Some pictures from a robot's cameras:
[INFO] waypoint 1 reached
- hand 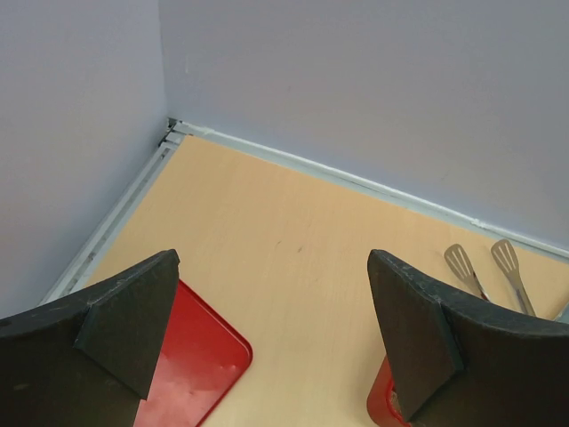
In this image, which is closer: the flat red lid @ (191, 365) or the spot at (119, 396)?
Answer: The spot at (119, 396)
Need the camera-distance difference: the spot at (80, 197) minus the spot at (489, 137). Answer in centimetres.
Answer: -7.0 centimetres
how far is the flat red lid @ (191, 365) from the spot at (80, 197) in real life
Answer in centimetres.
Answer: 26.6 centimetres
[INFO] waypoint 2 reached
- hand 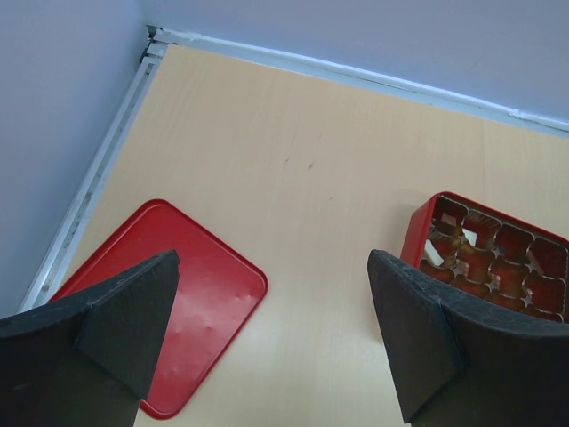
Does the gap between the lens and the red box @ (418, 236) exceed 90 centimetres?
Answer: No
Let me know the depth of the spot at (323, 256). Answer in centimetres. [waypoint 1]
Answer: 53.8 centimetres
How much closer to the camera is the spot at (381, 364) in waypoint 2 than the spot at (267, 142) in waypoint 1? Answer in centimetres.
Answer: 26.4 centimetres
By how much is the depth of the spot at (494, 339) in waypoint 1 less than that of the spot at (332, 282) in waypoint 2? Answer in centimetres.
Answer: 35.8 centimetres
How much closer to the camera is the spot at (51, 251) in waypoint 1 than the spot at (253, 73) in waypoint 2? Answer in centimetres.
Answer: 8.6 centimetres
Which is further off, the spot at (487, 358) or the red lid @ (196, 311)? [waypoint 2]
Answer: The red lid @ (196, 311)
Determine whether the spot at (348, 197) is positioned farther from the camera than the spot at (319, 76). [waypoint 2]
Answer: No
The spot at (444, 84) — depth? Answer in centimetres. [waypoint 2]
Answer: 55.3 centimetres
